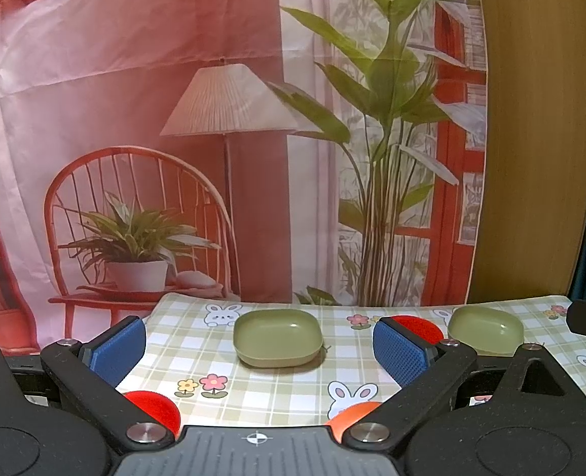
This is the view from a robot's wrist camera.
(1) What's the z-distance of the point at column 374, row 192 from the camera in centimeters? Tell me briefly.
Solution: Close to 69.9 cm.
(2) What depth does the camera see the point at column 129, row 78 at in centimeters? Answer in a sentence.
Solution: Its depth is about 58.2 cm.
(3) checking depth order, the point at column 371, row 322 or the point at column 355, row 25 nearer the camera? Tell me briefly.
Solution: The point at column 355, row 25.
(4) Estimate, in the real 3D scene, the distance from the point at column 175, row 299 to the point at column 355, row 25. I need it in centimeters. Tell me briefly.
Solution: About 64.4 cm, straight-line.
